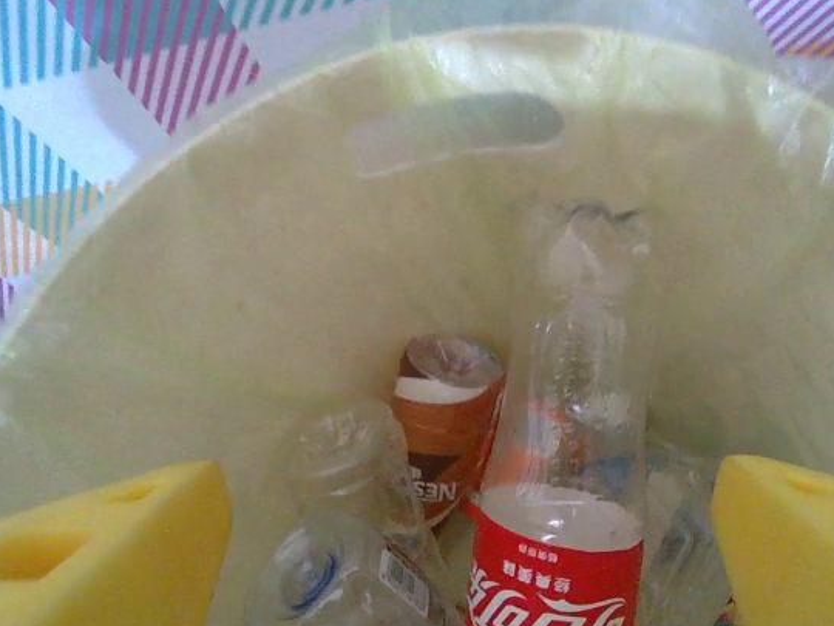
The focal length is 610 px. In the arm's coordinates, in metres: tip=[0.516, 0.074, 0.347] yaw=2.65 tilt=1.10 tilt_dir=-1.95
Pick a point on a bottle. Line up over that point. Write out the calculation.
Bottle: pixel (561, 529)
Spot straight below the gripper: (558, 600)
Gap right in the picture ≈ 0.004 m
Gap up in the picture ≈ 0.020 m
Picture right, in the arm's axes = (cos(yaw), sin(yaw)) = (cos(2.65), sin(2.65)) = (-0.882, 0.472)
Picture up, in the arm's axes = (-sin(yaw), cos(yaw)) = (-0.472, -0.882)
Move = gap right · picture right + gap up · picture up = 0.004 · (-0.882, 0.472) + 0.020 · (-0.472, -0.882) = (-0.013, -0.016) m
Target = tip + move = (0.516, 0.074) + (-0.013, -0.016) = (0.503, 0.058) m
Distance to move = √((-0.013)² + (-0.016)²) = 0.021 m
Lined up already (within 0.02 m)? 0.021 ≥ 0.02, so no
